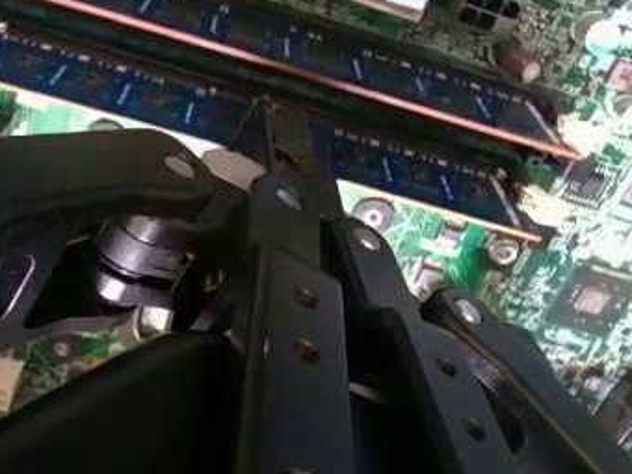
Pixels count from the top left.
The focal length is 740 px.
1. Which sits further from the lens, the surface at (558, 365) or the surface at (142, 34)?
A. the surface at (142, 34)
B. the surface at (558, 365)
B
2. How far off is the surface at (168, 214) from whoever took this picture?
A. 10.7 cm
B. 20.6 cm
C. 39.9 cm
A
3. If I'm looking through this camera, how far away is the surface at (370, 25)?
A. 17.4 cm
B. 46.1 cm
C. 28.3 cm
A
